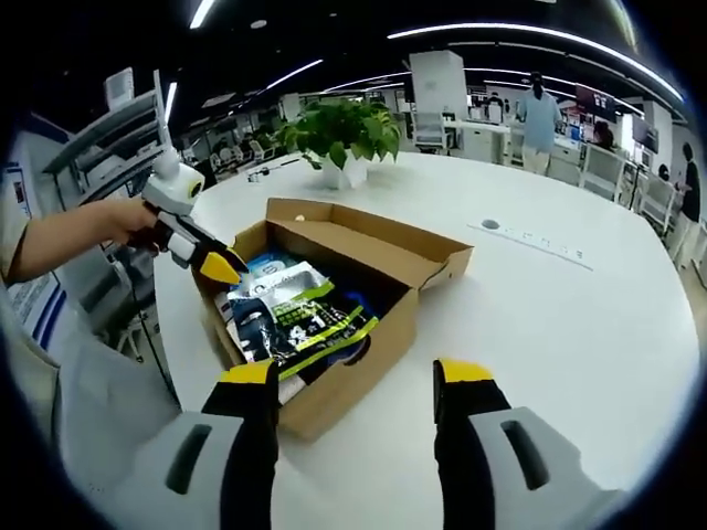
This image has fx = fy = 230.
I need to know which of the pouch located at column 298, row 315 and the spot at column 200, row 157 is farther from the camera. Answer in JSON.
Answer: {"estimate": "spot at column 200, row 157"}
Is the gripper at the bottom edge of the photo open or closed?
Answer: The gripper is open, with its two jaws apart.
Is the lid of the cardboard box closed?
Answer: No, the lid is open.
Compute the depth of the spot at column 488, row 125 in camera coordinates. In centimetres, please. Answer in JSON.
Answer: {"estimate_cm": 247}
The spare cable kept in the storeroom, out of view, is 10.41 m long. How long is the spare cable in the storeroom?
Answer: The spare cable is 10.41 m long.
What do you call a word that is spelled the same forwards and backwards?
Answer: A palindrome
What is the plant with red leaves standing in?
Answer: The leaves are green; it's in a white pot.
